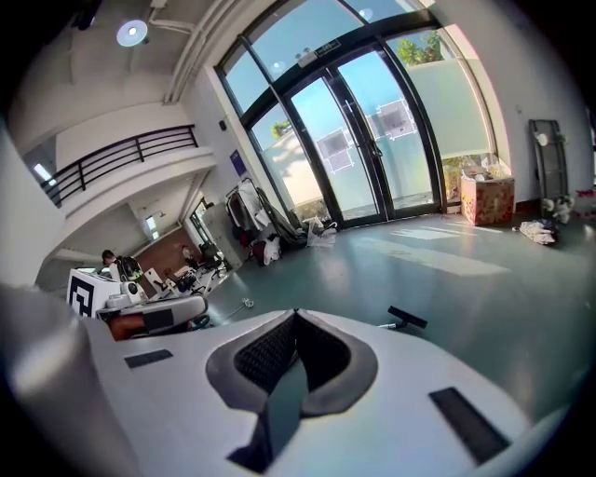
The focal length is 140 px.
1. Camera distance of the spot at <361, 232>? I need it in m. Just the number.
1.96
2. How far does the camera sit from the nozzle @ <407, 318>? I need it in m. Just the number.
0.65
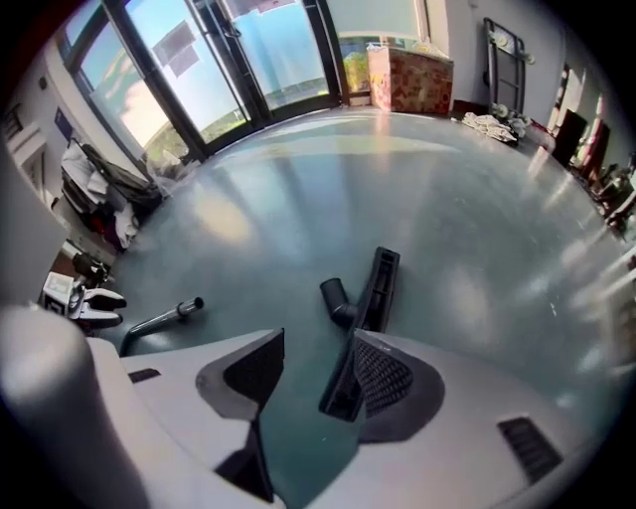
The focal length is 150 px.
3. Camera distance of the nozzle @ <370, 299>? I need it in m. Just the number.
0.16
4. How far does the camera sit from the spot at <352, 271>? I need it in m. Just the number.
0.29
